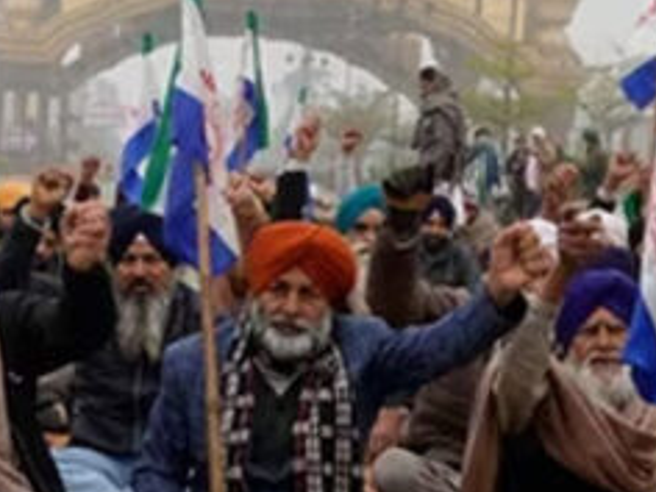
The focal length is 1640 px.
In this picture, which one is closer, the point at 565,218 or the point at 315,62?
the point at 565,218

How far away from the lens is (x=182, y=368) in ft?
15.4

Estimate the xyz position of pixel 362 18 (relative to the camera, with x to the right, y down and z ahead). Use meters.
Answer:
(1.22, -8.09, 58.22)

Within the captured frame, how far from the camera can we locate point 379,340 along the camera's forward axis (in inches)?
183

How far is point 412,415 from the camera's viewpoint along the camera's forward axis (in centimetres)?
592

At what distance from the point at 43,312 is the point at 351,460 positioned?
3.24ft

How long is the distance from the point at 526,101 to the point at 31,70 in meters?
23.8

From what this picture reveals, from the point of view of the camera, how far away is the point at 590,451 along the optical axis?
455cm

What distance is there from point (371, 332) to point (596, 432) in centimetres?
68

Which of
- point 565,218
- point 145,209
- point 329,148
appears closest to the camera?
point 565,218

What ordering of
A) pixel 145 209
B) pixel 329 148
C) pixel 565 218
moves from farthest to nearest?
pixel 329 148
pixel 145 209
pixel 565 218

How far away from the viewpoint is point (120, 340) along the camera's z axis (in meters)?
6.19

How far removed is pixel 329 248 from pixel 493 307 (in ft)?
1.56

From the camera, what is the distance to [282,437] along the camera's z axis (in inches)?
179

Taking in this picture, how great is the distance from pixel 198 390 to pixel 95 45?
187 feet

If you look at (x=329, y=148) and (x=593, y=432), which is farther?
(x=329, y=148)

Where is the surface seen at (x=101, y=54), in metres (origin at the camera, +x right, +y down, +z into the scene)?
(-8.49, -7.19, 61.10)

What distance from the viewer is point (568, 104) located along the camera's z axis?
51.9m

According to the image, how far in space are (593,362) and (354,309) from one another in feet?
2.40

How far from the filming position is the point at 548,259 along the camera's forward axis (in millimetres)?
4406

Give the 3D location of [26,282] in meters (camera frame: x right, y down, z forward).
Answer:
(-1.08, 0.13, 5.82)

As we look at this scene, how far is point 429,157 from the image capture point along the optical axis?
1123 centimetres

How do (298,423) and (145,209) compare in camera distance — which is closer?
(298,423)
